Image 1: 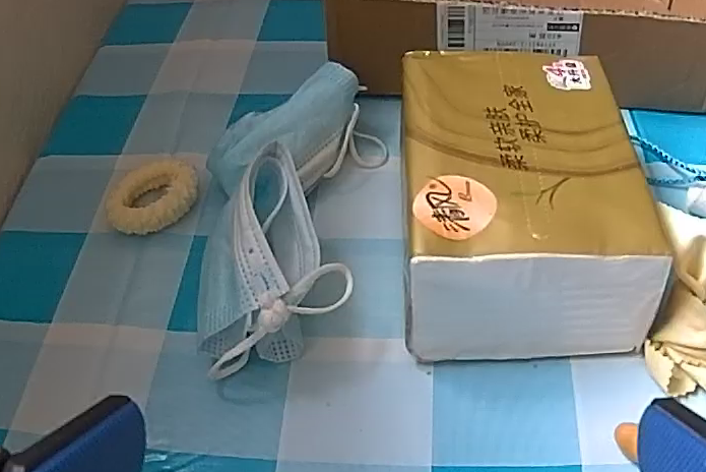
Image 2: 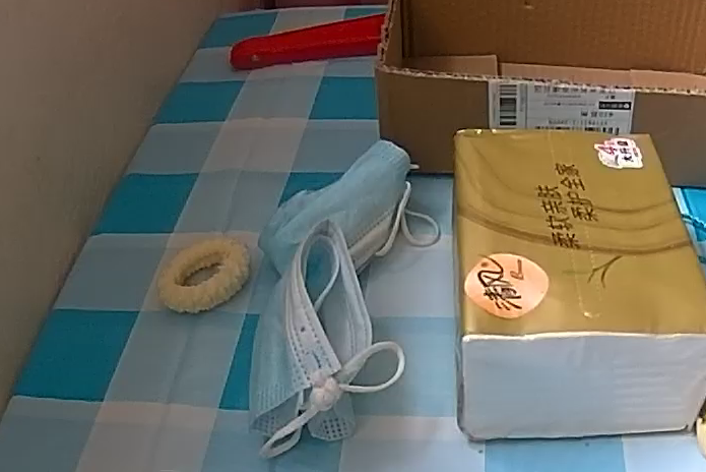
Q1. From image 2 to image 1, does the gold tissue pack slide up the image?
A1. yes

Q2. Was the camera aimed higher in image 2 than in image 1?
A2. yes

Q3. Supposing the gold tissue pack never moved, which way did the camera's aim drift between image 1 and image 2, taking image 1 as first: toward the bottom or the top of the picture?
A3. the top

